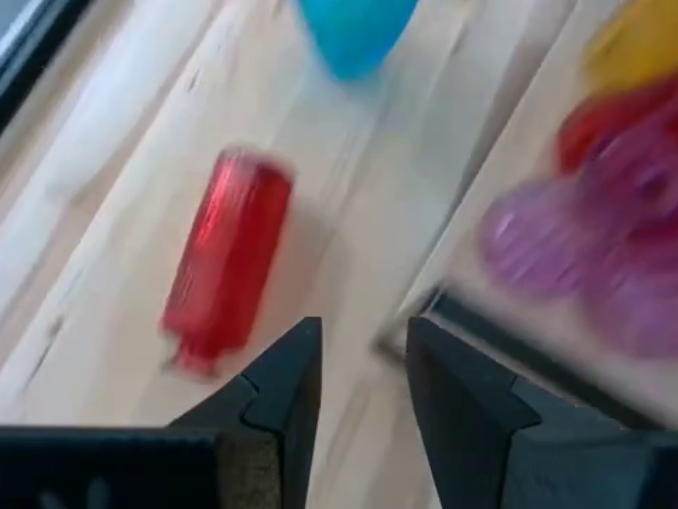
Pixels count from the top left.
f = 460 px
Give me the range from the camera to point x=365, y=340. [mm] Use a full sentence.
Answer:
The estimated depth of point x=365, y=340 from the camera is 295 mm.
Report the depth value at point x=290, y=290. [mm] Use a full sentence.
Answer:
In this image, the depth of point x=290, y=290 is roughly 303 mm.
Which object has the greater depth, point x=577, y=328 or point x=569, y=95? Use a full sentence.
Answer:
In this photo, of point x=577, y=328 and point x=569, y=95, the more distant one is point x=569, y=95.
